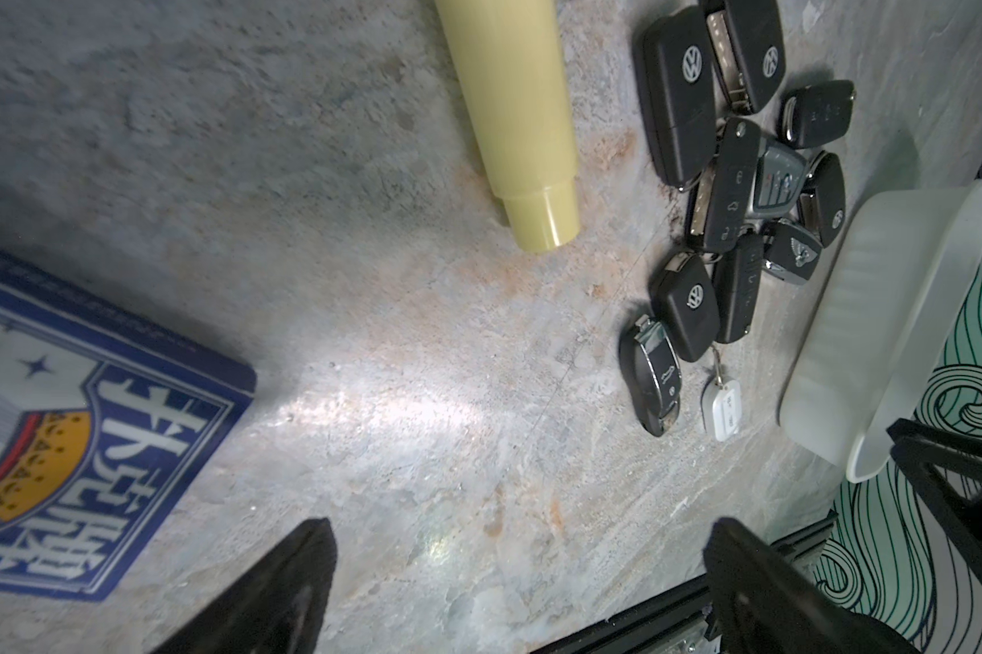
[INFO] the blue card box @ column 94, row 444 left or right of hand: left
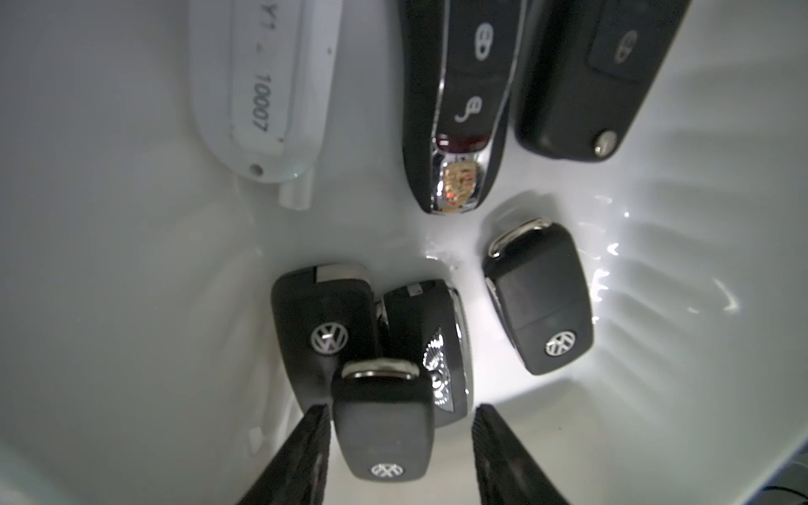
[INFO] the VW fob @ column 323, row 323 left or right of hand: left
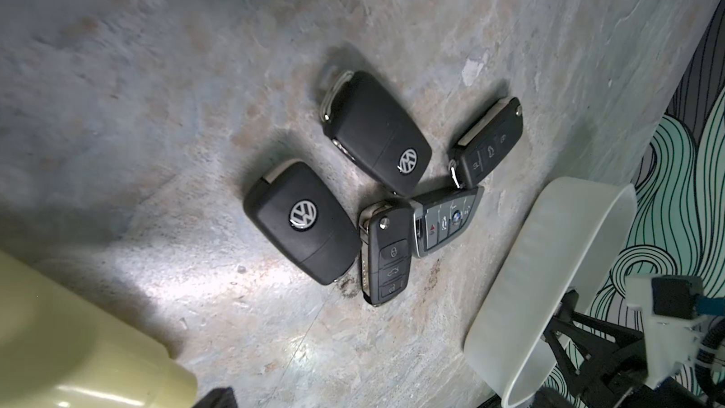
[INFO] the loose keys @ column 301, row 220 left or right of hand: left
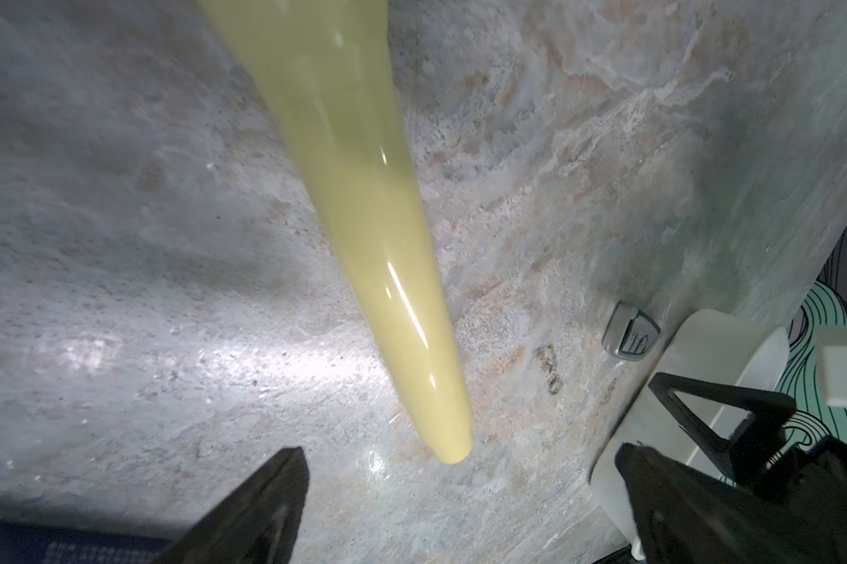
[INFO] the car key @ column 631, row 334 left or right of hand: right
